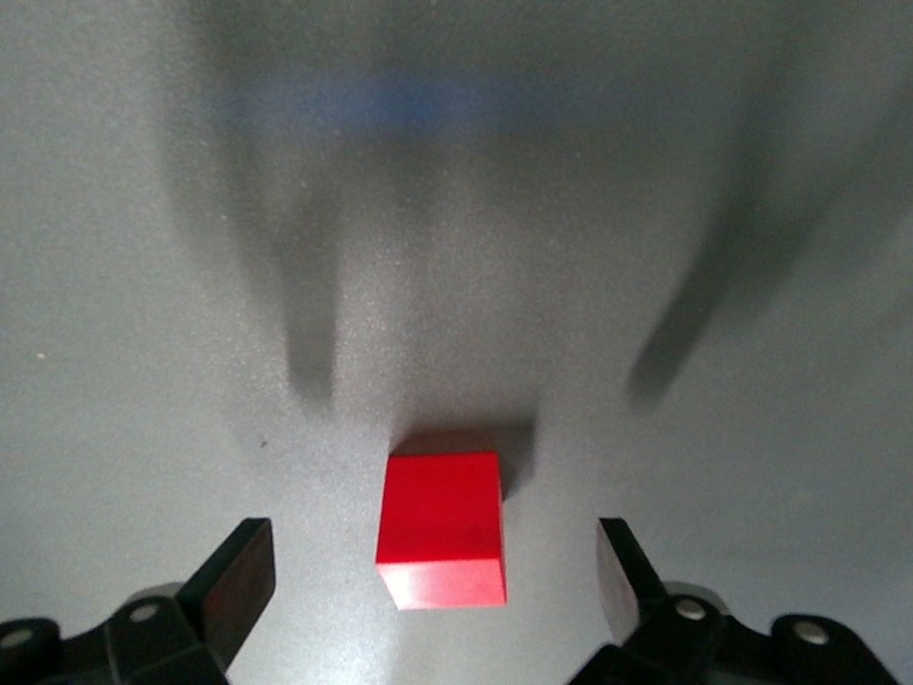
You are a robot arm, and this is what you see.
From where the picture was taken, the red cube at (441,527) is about 15cm away.
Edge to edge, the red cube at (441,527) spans 3cm.
